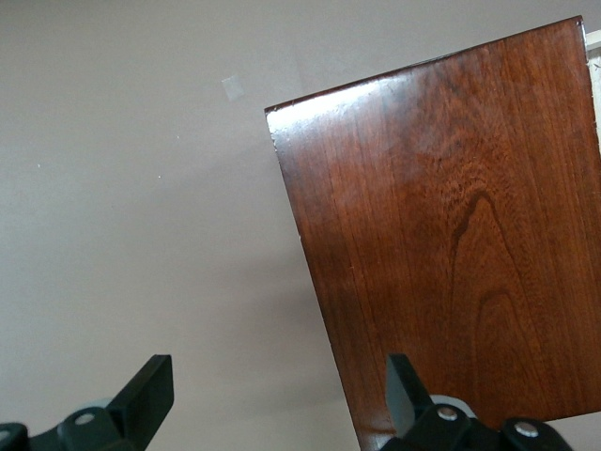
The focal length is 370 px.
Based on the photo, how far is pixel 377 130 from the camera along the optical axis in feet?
0.981

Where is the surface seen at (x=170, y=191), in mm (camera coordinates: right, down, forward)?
(-194, -56, 530)

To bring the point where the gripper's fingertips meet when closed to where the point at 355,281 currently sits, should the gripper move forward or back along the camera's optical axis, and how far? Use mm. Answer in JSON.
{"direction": "forward", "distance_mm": 159}

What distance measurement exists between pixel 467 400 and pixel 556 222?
0.181 m

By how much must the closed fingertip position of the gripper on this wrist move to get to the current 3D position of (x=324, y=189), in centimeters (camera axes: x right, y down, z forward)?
(2.8, -9.6, 14.6)

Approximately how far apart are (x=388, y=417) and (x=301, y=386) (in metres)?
0.252

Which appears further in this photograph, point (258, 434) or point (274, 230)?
point (258, 434)

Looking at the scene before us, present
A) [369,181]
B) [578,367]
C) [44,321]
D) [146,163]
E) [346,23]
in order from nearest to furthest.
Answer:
[369,181] < [578,367] < [346,23] < [146,163] < [44,321]

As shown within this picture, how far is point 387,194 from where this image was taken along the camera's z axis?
30.8 cm

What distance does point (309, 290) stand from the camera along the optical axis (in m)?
0.545

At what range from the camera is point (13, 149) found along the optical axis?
20.93 inches

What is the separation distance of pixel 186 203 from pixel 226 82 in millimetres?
180

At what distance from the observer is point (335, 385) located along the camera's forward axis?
571 millimetres

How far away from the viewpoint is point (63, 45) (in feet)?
1.647

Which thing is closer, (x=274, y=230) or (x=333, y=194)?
(x=333, y=194)

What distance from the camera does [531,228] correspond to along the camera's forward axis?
30.7 centimetres

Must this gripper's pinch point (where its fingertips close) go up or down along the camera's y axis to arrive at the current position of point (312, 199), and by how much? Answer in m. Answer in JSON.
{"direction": "up", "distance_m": 0.088}

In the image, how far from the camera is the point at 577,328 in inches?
12.63

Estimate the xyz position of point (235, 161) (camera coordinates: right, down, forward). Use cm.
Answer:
(-9.7, -9.7, 51.8)

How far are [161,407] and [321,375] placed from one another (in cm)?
46.4

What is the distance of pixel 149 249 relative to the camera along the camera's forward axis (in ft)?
1.797

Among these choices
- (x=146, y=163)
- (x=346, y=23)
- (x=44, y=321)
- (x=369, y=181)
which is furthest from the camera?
(x=44, y=321)

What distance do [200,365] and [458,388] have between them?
39.7 cm

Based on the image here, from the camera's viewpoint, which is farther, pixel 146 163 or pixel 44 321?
pixel 44 321

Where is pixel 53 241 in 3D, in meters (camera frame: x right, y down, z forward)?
(-0.385, 0.019, 0.554)

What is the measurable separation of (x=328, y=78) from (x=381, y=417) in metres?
0.413

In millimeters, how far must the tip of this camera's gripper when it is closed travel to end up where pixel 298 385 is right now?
450
